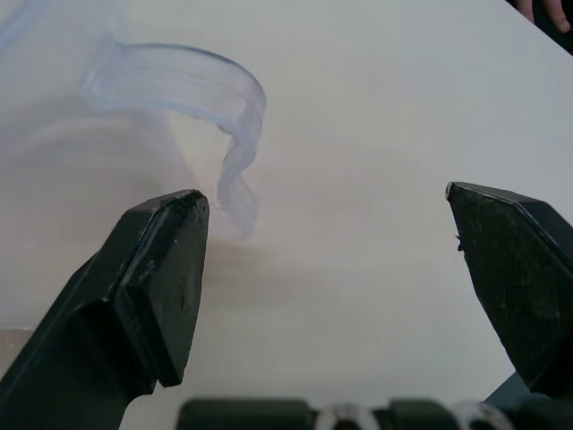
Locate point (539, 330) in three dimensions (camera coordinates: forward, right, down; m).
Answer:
(0.063, 0.046, 0.021)

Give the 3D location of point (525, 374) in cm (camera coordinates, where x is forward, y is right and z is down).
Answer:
(6.6, 4.5, 3.1)

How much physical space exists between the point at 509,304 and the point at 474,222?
0.021 metres

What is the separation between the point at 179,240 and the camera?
7.0cm

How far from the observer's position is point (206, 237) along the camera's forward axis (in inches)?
3.74

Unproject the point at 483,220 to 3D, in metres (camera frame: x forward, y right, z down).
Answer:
(0.080, 0.045, 0.002)

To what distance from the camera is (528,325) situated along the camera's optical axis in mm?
66

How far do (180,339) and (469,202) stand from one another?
0.244ft

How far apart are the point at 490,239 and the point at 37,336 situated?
88mm

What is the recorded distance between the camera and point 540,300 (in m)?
0.062

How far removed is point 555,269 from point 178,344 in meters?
0.070

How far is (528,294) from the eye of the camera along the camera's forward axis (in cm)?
6.5

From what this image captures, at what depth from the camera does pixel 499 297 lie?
0.244 ft

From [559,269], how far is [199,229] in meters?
0.073

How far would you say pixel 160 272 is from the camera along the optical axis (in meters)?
0.061

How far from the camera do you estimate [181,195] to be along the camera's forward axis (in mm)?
81

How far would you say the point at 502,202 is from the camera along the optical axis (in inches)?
2.88
